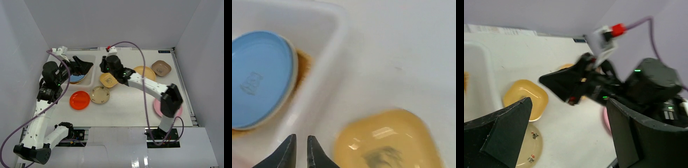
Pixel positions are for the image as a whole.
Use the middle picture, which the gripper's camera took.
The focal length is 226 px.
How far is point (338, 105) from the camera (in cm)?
40.0
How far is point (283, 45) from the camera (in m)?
0.375
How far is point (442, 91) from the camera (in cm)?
35.2
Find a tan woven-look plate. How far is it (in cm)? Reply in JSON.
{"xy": [303, 62], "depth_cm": 36.9}
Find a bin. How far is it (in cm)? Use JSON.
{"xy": [339, 38], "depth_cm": 29.2}
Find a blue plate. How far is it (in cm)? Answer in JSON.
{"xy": [250, 79], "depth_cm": 40.5}
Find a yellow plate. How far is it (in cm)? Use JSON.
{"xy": [388, 144], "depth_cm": 35.0}
